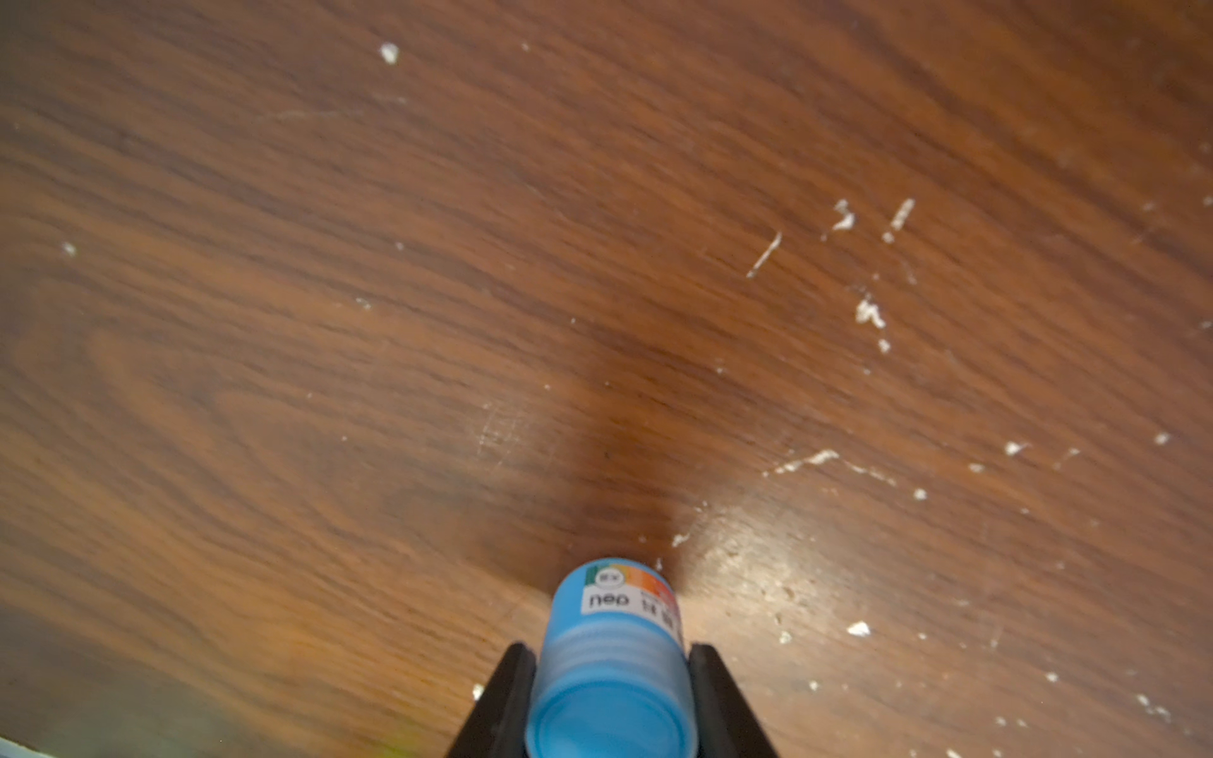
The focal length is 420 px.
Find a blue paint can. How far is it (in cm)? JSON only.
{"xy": [613, 703], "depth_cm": 7.1}
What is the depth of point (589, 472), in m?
0.10
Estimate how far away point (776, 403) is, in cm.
9.3
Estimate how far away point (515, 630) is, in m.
0.12
